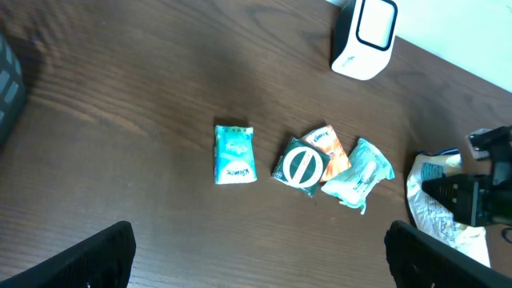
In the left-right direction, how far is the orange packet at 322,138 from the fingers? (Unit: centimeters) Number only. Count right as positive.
9.6
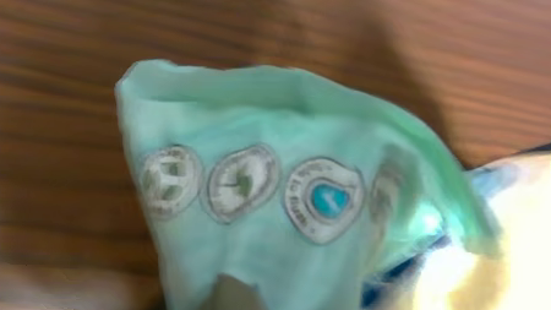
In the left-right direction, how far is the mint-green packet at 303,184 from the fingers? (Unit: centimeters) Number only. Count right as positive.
1.8
